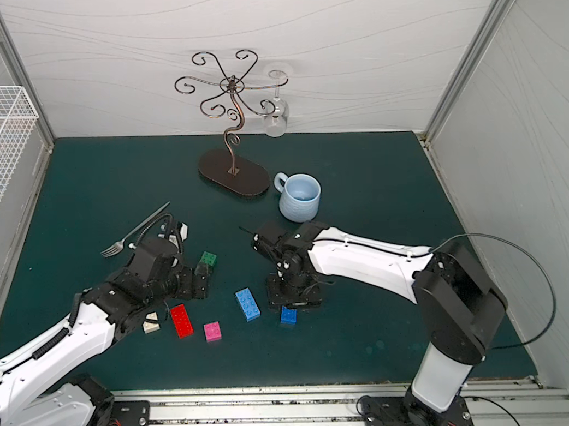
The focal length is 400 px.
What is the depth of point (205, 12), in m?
0.939
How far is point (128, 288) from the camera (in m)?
0.644
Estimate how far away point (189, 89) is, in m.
0.872
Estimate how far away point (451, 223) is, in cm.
106.9
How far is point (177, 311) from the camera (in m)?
0.872
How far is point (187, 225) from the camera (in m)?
0.796
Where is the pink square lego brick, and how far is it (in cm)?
(212, 330), 85.0 cm
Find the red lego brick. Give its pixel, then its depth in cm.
(184, 328), 85.1 cm
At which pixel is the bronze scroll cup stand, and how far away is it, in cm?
(227, 172), 113.0 cm
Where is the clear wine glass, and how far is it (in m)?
(276, 117), 1.005 m
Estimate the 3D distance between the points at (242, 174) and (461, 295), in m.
0.683
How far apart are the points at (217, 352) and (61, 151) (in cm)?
76.2
